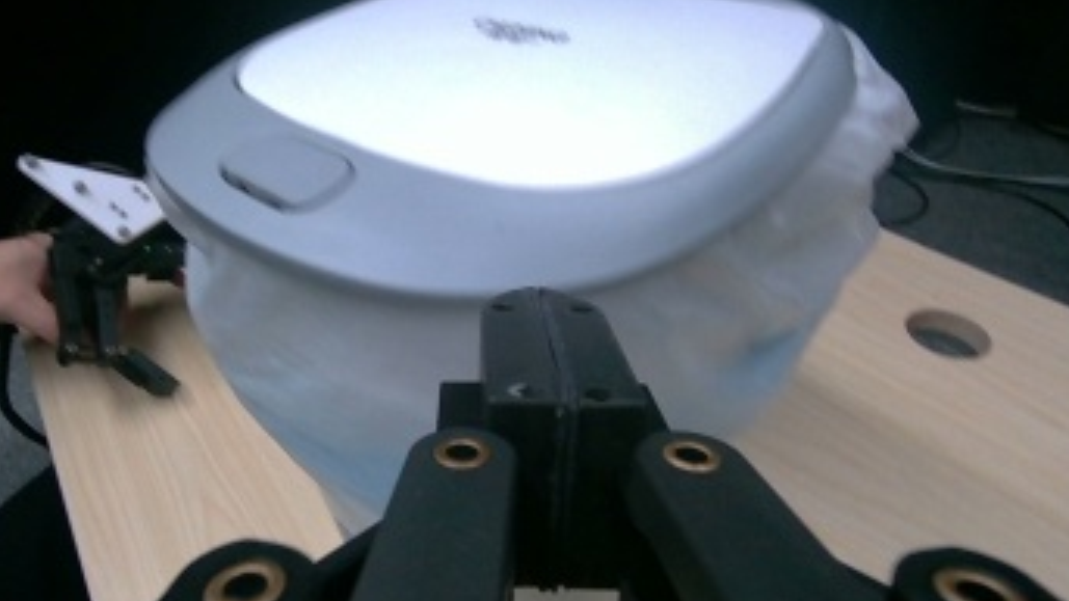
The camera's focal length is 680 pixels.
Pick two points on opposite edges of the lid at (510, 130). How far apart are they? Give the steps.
True size ≈ 18.5 cm
Edges: (151, 130), (827, 130)
Apparent size = 827 - 151 = 676 px
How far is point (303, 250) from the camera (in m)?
0.150
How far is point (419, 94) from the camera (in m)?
0.193
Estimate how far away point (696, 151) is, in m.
0.156
